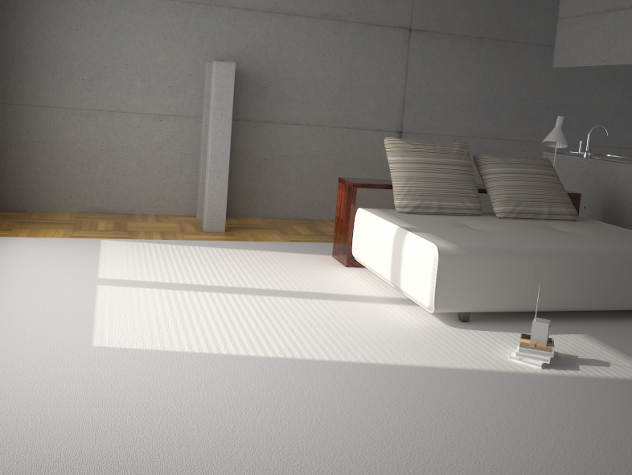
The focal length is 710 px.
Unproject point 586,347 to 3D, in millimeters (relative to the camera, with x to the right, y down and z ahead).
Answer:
(1655, 670, 4342)

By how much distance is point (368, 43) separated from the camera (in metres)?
8.13

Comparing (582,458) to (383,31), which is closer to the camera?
(582,458)

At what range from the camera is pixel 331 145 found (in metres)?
8.26

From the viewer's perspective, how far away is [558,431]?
10.3 ft

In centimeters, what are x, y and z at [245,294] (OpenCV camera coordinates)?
(-48, 39, 497)

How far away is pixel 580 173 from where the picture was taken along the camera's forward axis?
7.36 meters

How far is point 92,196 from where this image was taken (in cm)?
766

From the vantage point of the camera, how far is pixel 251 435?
293cm

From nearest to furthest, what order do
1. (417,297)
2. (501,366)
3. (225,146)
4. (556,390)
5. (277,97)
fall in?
1. (556,390)
2. (501,366)
3. (417,297)
4. (225,146)
5. (277,97)

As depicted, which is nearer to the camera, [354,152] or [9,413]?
[9,413]

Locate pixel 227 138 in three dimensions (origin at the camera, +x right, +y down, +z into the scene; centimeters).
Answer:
(-86, -97, 697)

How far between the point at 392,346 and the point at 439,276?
62 centimetres

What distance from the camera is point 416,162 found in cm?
582

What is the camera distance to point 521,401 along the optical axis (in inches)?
136

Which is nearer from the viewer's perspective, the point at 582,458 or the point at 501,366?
the point at 582,458

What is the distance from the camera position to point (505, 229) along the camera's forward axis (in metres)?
5.35

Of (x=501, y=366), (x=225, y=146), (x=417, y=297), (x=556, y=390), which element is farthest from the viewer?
(x=225, y=146)

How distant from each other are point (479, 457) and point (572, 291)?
2.24 meters

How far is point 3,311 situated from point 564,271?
3504 mm

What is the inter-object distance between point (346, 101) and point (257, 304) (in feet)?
13.4

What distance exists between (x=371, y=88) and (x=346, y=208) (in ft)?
8.87

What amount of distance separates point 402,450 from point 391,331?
1.53m
